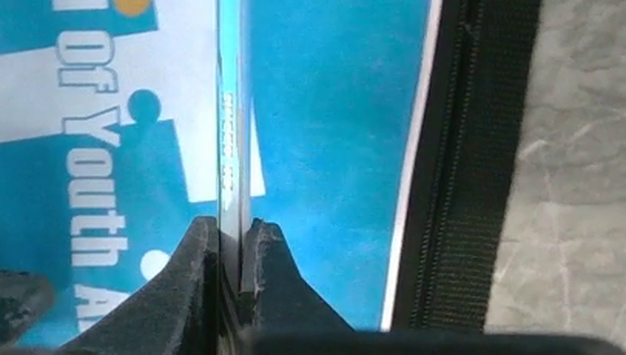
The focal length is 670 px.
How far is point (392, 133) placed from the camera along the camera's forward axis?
0.210m

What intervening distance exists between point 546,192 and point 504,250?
2.3cm

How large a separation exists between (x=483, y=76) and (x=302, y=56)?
5.7 cm

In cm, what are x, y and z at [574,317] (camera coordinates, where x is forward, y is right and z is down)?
(22.5, 8.5, 4.5)

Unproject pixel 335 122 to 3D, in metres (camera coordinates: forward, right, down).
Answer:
(0.208, 0.007, -0.017)

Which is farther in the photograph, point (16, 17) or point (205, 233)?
point (16, 17)

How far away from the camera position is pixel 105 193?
216mm

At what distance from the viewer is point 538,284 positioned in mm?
224

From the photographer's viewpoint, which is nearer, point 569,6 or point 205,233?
point 205,233

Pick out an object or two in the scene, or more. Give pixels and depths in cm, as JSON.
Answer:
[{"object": "cover", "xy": [327, 17], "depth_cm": 20.1}]

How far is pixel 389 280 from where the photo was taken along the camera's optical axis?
22.1 centimetres

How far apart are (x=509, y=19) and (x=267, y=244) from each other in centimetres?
12.5

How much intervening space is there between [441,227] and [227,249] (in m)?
0.113

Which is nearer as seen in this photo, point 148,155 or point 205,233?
point 205,233

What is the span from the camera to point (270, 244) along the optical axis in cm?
12.1

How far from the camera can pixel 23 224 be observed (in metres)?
0.219

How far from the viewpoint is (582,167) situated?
0.215m

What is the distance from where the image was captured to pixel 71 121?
21.2 centimetres
